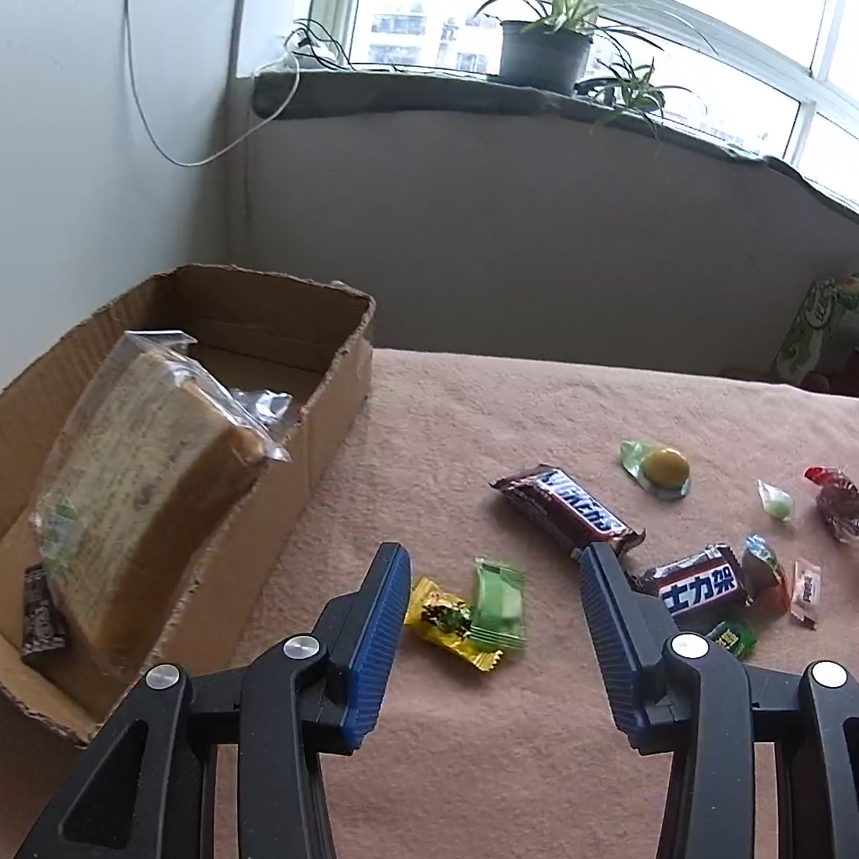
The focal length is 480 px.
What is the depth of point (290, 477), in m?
0.186
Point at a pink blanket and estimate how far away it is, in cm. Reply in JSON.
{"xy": [498, 800], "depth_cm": 13.7}
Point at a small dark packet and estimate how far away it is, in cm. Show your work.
Position in the image: (546, 495)
Edges: (550, 534), (583, 489)
Apparent size = √((583 - 550)² + (534 - 489)²) = 56 px
True size ≈ 2.8 cm
Depth = focal length · true size / apparent size = 480 · 2.8 / 56 = 24.0 cm
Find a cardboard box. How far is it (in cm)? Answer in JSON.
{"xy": [275, 332], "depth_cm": 28.4}
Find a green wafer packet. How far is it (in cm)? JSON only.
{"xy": [498, 626], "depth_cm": 18.8}
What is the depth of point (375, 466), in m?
0.252
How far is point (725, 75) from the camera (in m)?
1.147
